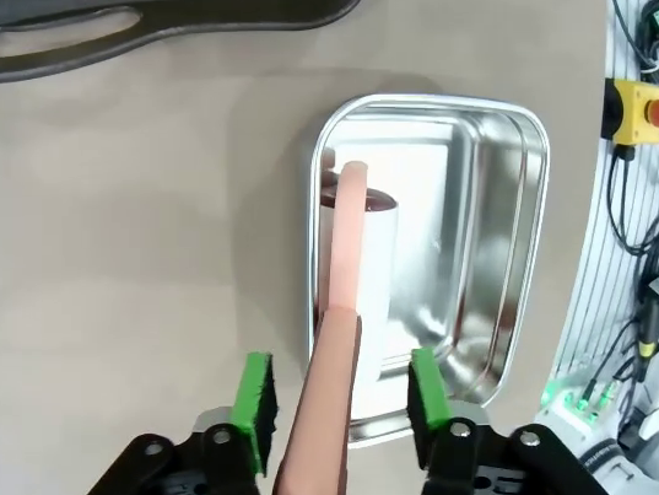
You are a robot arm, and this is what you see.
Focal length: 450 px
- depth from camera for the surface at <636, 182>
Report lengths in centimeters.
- About 52.8 cm.
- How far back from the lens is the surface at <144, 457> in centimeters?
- About 9.2 cm.
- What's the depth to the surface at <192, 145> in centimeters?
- About 20.5 cm.
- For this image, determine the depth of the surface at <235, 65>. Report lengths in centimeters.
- About 19.9 cm.
